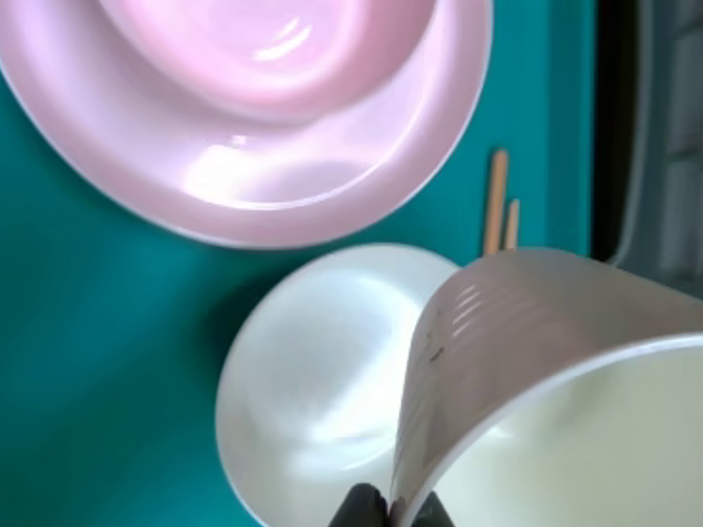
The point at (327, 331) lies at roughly 26.1 cm from the camera.
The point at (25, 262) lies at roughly 23.3 cm from the camera.
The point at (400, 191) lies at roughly 25.6 cm from the camera.
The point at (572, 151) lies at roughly 29.3 cm from the camera.
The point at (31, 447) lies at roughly 23.9 cm from the camera.
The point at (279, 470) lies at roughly 24.5 cm from the camera.
